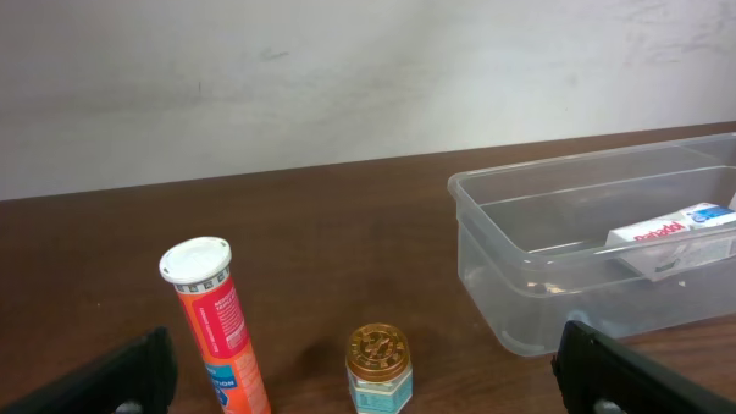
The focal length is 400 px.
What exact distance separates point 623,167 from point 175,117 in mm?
561

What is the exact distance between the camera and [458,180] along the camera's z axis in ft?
1.101

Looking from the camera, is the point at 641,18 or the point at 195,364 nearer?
the point at 195,364

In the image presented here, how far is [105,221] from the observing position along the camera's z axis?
0.516 metres

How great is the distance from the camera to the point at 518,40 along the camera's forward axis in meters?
0.574

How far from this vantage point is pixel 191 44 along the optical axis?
0.524m

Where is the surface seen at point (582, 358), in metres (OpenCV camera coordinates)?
(0.046, 0.033, 0.085)

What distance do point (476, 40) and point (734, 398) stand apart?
486 millimetres

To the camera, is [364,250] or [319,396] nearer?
[319,396]

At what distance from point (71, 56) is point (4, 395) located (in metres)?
0.420

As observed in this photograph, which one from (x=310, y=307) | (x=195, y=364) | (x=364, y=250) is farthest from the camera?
(x=364, y=250)

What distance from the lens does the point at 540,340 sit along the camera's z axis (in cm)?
29.0

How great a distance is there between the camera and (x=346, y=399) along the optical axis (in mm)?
272

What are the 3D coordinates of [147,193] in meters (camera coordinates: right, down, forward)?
(-0.326, -0.020, 0.583)

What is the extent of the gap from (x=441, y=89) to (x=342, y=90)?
0.149 meters

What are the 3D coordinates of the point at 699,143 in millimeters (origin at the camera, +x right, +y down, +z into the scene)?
(323, -62, 379)

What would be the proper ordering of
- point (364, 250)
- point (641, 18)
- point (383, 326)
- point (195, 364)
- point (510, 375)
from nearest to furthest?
point (383, 326)
point (510, 375)
point (195, 364)
point (364, 250)
point (641, 18)

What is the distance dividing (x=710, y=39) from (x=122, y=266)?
34.79 inches

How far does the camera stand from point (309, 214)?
1.634 ft

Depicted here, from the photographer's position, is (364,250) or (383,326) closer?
(383,326)

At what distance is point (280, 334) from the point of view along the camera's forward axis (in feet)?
1.076

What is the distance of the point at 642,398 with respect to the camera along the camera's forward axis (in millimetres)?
67

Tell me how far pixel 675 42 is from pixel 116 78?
82.5 centimetres
